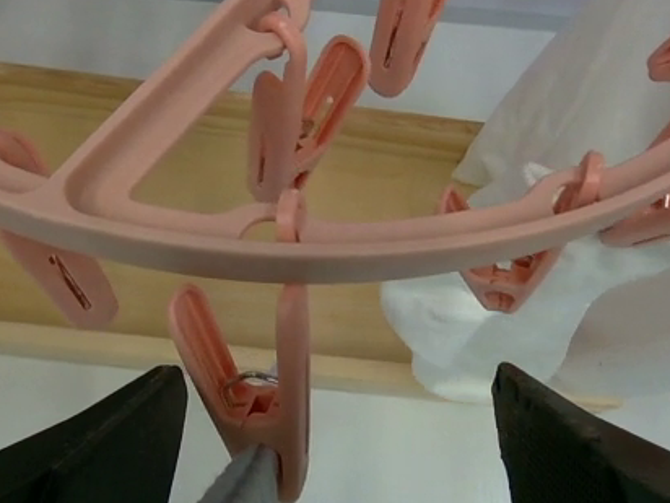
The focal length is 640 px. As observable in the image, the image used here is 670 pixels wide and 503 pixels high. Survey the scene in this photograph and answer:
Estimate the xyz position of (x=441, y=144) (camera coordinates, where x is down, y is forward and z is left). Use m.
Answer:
(-0.094, 0.571, -0.094)

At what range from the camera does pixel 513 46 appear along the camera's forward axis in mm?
665

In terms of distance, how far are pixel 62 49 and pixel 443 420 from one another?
19.26 inches

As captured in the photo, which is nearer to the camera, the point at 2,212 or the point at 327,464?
the point at 2,212

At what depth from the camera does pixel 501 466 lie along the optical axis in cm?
50.0

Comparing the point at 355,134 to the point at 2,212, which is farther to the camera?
the point at 355,134

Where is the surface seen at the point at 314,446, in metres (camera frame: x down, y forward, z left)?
(0.155, 0.494, 0.016)

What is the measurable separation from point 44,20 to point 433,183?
0.41 metres

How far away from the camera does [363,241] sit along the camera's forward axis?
95 mm

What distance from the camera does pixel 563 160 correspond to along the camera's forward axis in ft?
1.49

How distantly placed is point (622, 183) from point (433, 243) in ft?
0.13

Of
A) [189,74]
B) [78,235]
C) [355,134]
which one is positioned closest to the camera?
[78,235]

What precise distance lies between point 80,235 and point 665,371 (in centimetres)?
35.5

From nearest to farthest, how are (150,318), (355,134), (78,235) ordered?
(78,235), (150,318), (355,134)

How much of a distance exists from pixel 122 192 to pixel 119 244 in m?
0.01

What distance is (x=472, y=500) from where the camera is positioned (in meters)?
0.49

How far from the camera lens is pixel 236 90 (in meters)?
0.61

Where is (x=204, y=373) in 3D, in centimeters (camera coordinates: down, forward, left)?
(2.2, 11.5, 2.4)

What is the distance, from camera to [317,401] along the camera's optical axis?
1.664 feet

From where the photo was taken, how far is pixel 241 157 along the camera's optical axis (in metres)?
0.58

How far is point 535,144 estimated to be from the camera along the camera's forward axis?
1.577ft

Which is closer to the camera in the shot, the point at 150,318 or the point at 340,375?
the point at 340,375

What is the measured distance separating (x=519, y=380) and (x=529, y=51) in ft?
1.98
